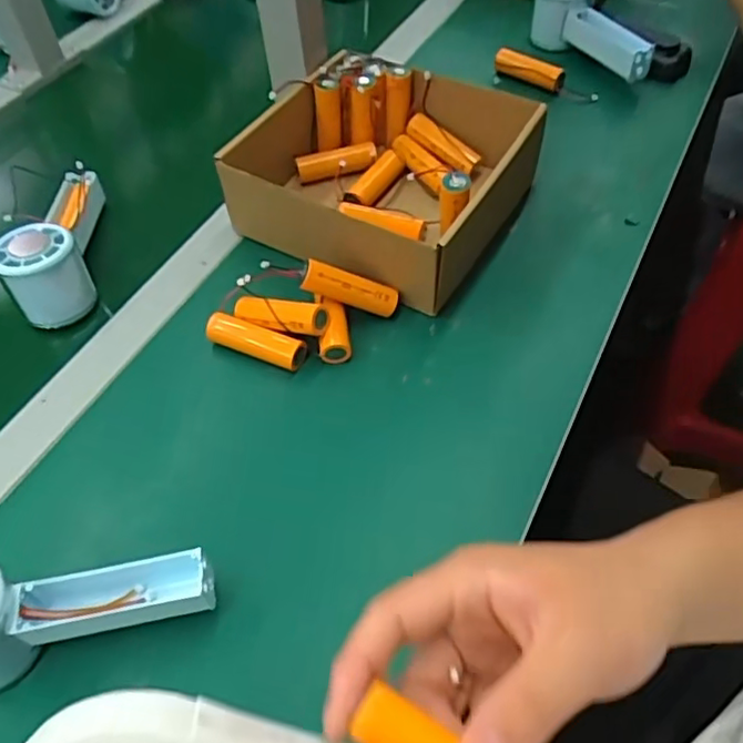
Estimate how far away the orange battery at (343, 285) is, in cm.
47.7
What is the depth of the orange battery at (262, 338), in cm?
47.6
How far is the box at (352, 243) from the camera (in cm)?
54.5
